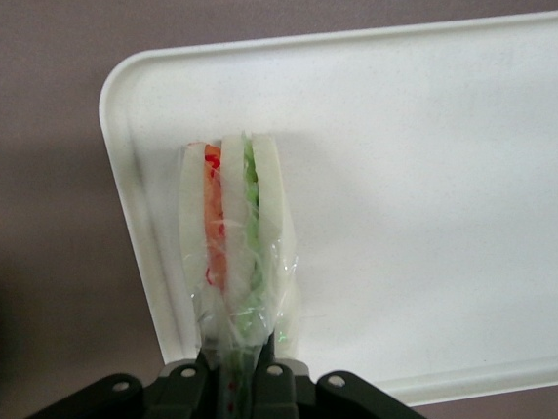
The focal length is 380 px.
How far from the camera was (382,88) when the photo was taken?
0.216 m

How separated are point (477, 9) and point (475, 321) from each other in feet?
0.684

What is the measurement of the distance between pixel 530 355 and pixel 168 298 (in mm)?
280

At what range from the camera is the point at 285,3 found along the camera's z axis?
0.201 metres

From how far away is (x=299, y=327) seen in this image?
0.266m

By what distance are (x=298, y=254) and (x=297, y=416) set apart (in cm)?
15.9

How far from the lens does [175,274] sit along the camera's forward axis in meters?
0.244

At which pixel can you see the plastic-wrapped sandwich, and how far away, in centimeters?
(232, 236), 16.1 centimeters

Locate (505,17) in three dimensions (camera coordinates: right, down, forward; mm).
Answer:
(124, -105, 206)

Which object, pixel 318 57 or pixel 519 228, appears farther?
pixel 519 228

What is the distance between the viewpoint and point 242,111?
215mm

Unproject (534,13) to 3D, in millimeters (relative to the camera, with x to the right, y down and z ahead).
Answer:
(141, -109, 209)

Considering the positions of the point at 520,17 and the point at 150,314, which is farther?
the point at 150,314

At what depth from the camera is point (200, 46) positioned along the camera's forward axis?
7.92 inches

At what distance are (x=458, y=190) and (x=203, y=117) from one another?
0.165 m

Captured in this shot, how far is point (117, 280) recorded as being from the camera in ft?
0.816

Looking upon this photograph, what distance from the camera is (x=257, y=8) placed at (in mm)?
201

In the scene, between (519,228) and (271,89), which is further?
(519,228)
